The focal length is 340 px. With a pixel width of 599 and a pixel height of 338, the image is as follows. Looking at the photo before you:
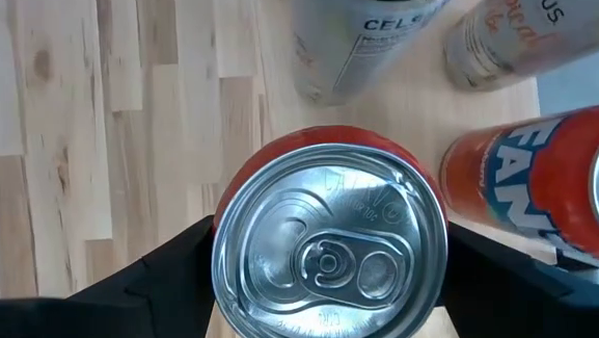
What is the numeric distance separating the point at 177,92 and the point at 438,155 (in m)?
0.29

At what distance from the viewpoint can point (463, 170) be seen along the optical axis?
20.5 cm

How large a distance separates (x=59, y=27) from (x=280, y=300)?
444 millimetres

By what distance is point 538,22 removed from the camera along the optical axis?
15.2 cm

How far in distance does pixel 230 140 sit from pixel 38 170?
221 mm

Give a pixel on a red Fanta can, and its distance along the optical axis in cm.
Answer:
[331,239], 8.2 cm

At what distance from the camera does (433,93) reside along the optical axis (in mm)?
241

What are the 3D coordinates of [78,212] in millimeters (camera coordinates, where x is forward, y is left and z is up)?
(381, 253, -50)

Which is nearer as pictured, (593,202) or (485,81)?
(593,202)

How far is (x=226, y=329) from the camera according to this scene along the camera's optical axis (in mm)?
388

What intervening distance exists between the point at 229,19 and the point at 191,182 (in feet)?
0.63

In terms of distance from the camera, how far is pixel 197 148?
15.15 inches

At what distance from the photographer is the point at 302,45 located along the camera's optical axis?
14.6 centimetres

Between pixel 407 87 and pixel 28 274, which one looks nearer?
pixel 407 87

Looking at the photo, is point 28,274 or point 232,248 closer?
point 232,248

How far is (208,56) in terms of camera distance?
38.4 centimetres

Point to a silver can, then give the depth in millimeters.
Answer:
(378, 31), 103 millimeters

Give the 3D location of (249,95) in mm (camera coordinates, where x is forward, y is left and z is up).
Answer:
(386, 57, 84)

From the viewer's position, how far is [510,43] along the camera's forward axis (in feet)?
0.57
